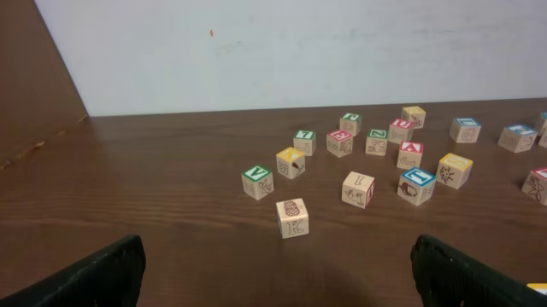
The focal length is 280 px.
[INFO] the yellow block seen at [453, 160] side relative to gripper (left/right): right
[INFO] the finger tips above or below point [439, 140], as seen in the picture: below
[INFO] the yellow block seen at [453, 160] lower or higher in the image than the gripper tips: higher
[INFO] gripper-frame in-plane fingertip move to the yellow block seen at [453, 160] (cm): right: 22.7, then down: 9.1
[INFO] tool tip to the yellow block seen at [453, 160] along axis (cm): 24.2
